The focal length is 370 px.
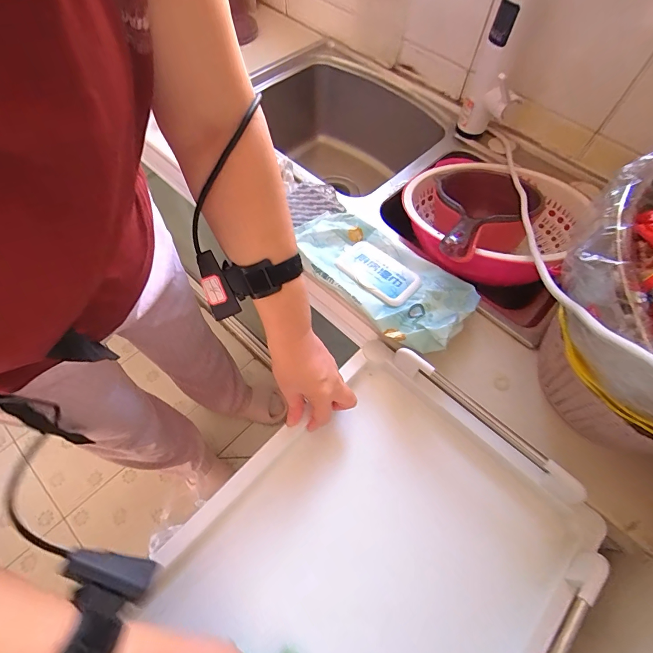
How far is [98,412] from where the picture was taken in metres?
0.590

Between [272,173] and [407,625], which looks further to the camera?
[407,625]

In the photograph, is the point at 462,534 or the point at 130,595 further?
the point at 462,534

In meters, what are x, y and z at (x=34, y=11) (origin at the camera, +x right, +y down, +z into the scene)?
(-0.125, -0.135, 0.159)

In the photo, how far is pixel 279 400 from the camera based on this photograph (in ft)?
3.933

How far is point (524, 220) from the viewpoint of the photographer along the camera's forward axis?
1.695 ft

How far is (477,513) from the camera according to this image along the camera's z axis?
44.1 centimetres

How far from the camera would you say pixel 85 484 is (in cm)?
109.9

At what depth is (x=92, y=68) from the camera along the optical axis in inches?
7.32

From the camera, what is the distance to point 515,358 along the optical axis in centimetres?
49.3

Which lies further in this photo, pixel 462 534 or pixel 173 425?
pixel 173 425

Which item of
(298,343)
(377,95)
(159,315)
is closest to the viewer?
(298,343)

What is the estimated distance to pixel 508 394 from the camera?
47.2 cm

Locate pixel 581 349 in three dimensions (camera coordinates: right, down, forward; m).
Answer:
(0.241, 0.022, 0.351)

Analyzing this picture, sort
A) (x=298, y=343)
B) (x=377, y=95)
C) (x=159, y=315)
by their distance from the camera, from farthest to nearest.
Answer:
(x=377, y=95), (x=159, y=315), (x=298, y=343)

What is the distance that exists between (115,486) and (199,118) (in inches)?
45.90

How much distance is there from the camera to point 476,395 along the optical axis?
0.467 m

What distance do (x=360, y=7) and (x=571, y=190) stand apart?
0.568 metres

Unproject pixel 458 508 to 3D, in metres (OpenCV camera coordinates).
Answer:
(0.159, 0.220, 0.448)

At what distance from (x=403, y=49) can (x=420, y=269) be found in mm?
550

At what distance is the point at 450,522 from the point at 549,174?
24.26 inches

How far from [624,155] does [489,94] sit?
9.17 inches

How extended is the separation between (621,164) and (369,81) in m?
0.531
